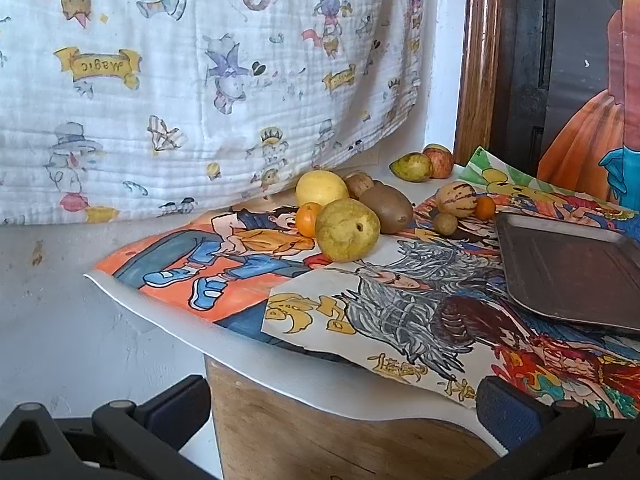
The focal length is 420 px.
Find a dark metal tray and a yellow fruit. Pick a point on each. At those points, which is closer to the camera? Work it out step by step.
Dark metal tray: pixel (582, 274), depth ≈ 37.7 cm
Yellow fruit: pixel (347, 229), depth ≈ 33.0 cm
Compare the depths: 33.0 < 37.7
Closer to the camera: yellow fruit
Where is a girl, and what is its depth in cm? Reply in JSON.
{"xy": [629, 150], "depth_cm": 80.6}
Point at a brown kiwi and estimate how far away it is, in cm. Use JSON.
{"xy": [391, 205], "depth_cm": 41.5}
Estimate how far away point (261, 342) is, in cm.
23.2
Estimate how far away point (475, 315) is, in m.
0.27
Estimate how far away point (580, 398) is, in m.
0.20
